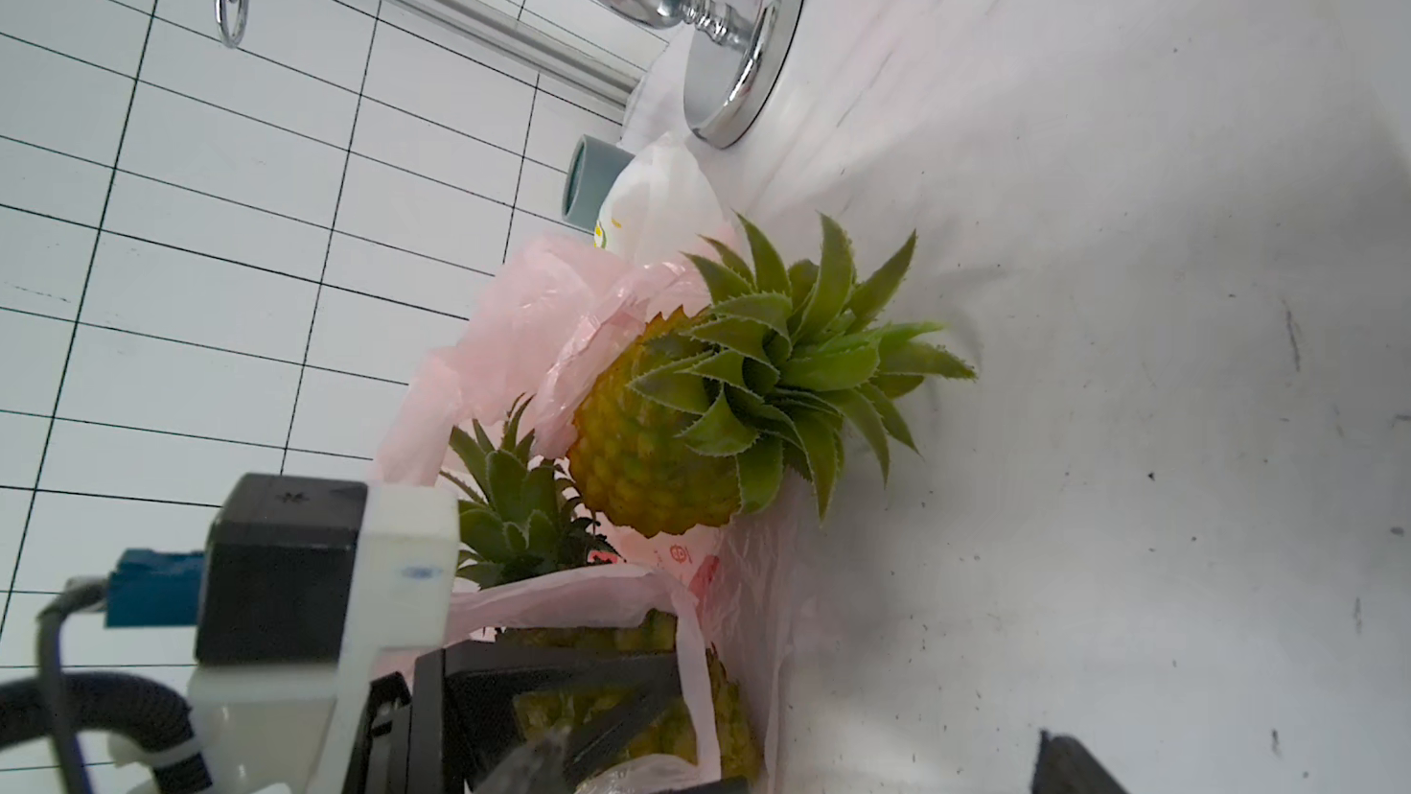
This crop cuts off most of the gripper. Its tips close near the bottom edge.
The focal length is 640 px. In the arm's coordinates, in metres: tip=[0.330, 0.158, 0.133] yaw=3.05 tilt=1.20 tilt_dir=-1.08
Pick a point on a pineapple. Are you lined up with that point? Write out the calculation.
Pineapple: pixel (644, 452)
Going straight down, the gripper lands at: (1189, 762)
Error right in the image ≈ -0.152 m
Error up in the image ≈ 0.103 m
Image right, in the arm's axes = (cos(yaw), sin(yaw)) = (cos(3.05), sin(3.05)) = (-0.996, 0.091)
Image up, in the arm's axes = (-sin(yaw), cos(yaw)) = (-0.091, -0.996)
Move = error right × image right + error up × image up = -0.152 × (-0.996, 0.091) + 0.103 × (-0.091, -0.996) = (0.142, -0.116) m
New position = tip + move = (0.330, 0.158) + (0.142, -0.116) = (0.472, 0.042) m
Distance to move = √(0.142² + (-0.116)²) = 0.183 m
Lined up (within 0.02 m)? 0.183 ≥ 0.02, so no
